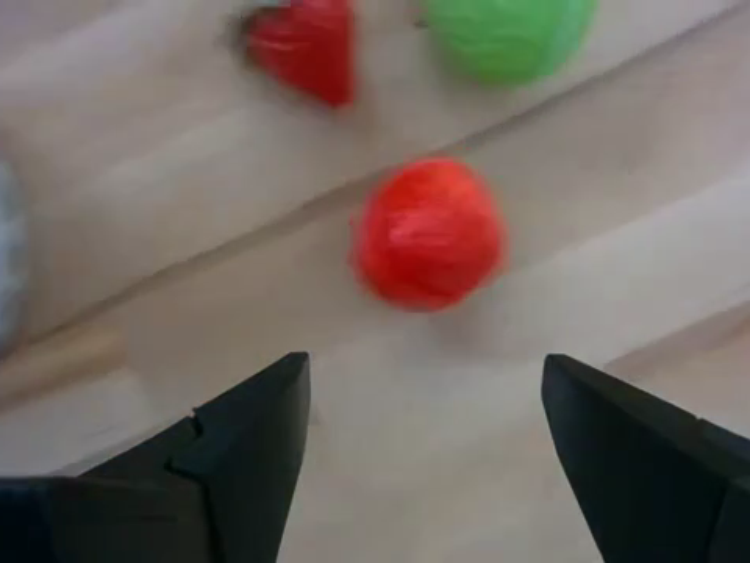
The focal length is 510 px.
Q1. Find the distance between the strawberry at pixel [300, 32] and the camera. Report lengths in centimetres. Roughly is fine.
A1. It's roughly 14 cm from the lens.

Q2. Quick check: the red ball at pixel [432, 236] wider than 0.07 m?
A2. no

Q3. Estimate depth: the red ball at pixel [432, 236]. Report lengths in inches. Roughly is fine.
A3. Maybe 5 in.

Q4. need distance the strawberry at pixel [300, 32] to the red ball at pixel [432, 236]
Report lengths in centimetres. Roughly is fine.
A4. 7 cm or so.

